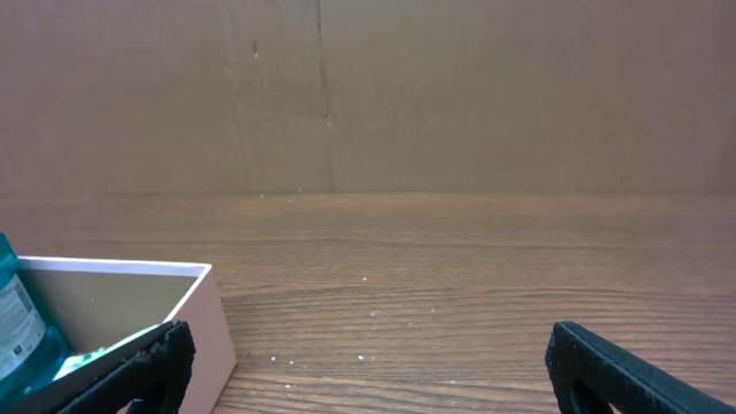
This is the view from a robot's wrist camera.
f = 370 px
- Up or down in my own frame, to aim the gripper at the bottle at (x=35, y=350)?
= down
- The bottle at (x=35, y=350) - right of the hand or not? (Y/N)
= N.
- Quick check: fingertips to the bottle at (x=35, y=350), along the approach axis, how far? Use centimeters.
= 14.0
